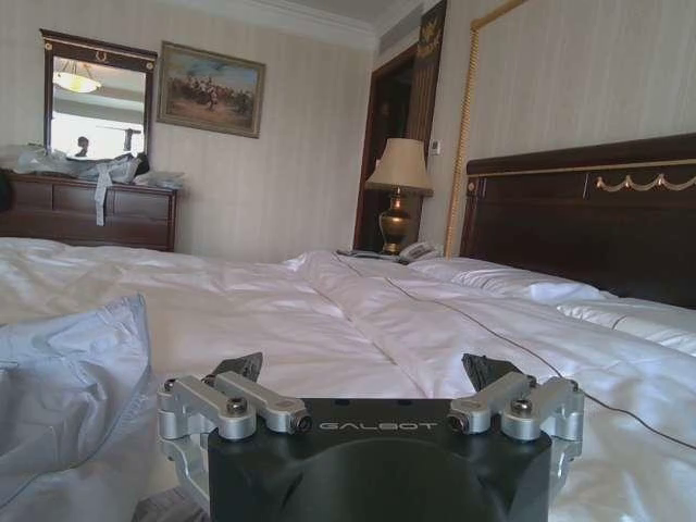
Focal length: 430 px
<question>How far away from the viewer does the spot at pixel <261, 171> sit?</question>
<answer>~371.9 centimetres</answer>
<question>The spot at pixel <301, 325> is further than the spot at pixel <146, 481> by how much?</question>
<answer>~48.4 centimetres</answer>
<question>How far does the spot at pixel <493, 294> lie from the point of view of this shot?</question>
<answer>~112.1 centimetres</answer>
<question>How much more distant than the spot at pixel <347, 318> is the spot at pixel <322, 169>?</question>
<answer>~289.3 centimetres</answer>
